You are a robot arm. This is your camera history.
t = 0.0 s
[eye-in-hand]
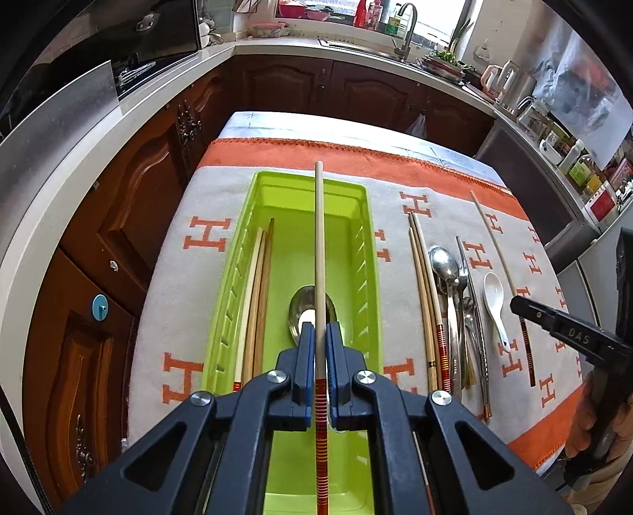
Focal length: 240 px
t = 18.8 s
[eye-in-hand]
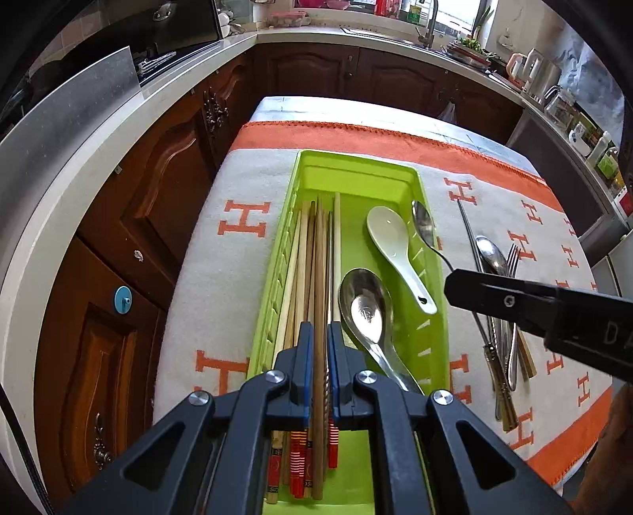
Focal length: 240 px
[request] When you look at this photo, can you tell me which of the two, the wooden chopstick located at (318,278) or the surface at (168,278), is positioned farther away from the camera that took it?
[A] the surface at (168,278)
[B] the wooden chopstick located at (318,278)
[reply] [A]
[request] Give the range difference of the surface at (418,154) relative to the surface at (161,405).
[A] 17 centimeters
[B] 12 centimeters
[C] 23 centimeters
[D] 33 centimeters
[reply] [A]
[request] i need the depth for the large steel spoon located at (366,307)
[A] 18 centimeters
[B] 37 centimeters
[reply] [A]
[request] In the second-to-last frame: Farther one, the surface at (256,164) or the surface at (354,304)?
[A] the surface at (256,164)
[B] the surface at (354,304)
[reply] [A]
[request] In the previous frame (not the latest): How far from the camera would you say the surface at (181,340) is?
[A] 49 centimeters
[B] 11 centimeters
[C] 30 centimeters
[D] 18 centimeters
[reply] [D]
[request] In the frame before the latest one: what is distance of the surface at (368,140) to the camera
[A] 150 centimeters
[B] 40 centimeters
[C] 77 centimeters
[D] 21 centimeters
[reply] [B]
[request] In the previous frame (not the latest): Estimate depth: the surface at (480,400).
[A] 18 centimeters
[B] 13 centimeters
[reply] [A]
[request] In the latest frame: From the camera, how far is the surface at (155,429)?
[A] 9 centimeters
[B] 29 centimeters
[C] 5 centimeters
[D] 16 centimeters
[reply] [C]
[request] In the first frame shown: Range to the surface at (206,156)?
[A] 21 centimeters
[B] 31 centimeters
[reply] [B]
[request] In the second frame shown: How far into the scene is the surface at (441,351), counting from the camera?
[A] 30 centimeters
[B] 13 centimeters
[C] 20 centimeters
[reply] [B]
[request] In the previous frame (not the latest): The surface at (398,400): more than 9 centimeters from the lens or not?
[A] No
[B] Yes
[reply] [A]
